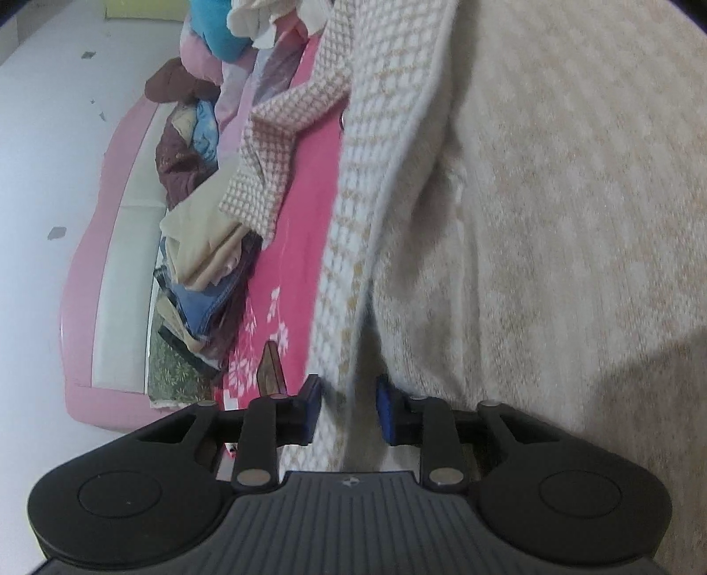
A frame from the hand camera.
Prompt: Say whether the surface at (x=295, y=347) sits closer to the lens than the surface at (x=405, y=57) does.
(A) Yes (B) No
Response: (B)

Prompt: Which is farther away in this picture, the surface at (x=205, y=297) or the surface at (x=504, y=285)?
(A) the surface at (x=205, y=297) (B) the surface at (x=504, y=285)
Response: (A)

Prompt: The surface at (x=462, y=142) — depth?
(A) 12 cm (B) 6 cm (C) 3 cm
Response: (A)

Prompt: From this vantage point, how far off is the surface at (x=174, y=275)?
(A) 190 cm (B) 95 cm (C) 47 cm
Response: (C)

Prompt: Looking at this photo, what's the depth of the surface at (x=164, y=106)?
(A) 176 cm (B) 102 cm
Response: (B)

